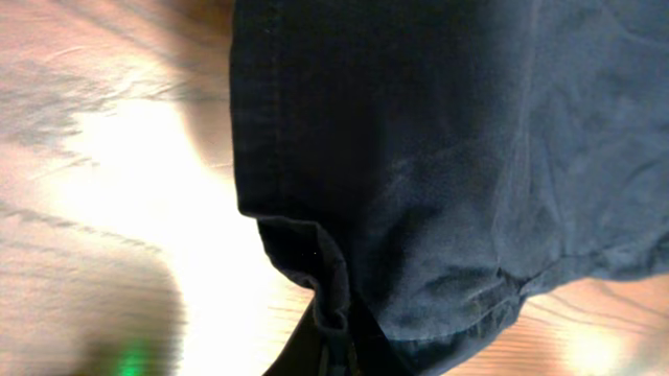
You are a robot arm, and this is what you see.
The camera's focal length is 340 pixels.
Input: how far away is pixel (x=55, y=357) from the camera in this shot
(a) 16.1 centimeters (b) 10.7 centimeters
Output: (a) 16.1 centimeters
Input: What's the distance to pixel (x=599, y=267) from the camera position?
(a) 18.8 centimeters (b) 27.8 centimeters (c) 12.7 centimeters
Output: (b) 27.8 centimeters
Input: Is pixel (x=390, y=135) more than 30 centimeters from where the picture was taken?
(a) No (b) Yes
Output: (a) No
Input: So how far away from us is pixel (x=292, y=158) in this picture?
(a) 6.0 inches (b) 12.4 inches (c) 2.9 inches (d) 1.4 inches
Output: (a) 6.0 inches
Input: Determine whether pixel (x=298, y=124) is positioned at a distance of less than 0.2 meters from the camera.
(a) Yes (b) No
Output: (a) Yes
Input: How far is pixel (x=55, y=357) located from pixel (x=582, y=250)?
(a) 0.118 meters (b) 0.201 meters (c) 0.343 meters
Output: (c) 0.343 meters
